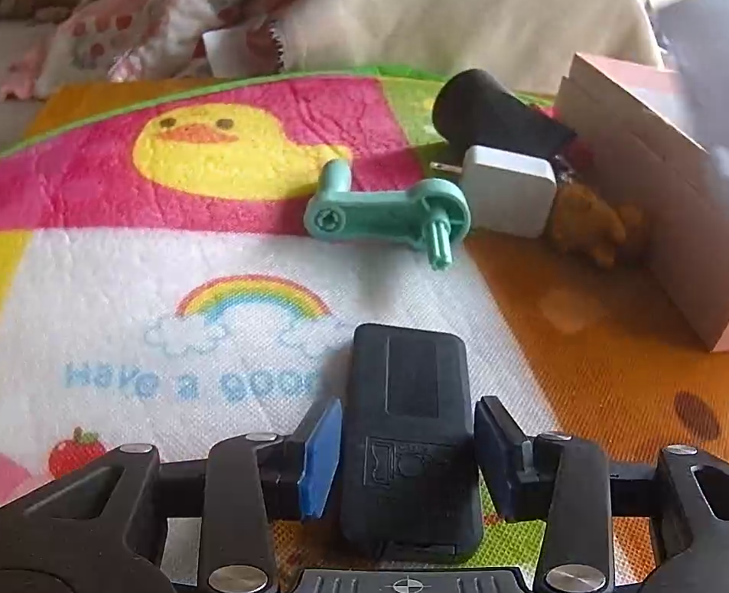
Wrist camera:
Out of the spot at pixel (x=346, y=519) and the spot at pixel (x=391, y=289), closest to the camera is the spot at pixel (x=346, y=519).
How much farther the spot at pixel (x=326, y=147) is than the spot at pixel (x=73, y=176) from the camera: 5.9 cm.
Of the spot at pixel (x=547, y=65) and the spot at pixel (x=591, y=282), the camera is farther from the spot at pixel (x=547, y=65).
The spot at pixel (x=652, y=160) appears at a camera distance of 24.4 cm.
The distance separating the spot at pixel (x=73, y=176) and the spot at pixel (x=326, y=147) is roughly 14.0 cm.
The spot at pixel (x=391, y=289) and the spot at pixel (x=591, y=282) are 9.2 cm apart.
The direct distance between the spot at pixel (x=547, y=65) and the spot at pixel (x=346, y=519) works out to 44.6 cm.
